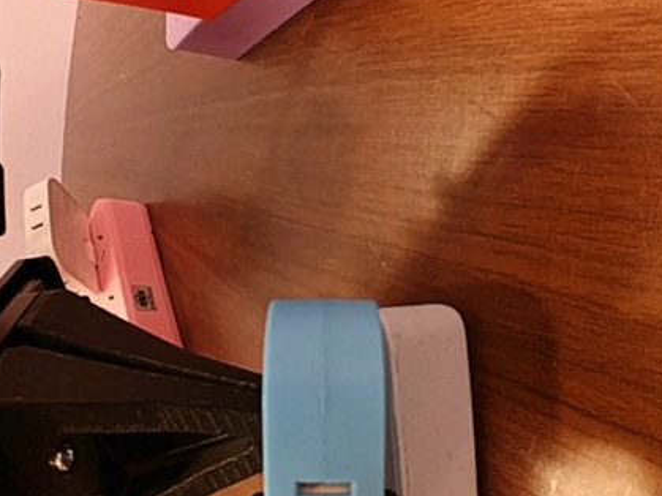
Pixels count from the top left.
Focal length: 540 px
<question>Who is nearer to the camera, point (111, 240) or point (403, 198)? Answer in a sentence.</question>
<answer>In this photo, of point (111, 240) and point (403, 198), the one closer to the camera is point (403, 198).</answer>
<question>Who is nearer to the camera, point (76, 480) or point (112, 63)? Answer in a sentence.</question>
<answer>In this photo, of point (76, 480) and point (112, 63), the one closer to the camera is point (76, 480).</answer>
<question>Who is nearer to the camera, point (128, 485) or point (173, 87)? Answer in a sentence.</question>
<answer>In this photo, of point (128, 485) and point (173, 87), the one closer to the camera is point (128, 485).</answer>
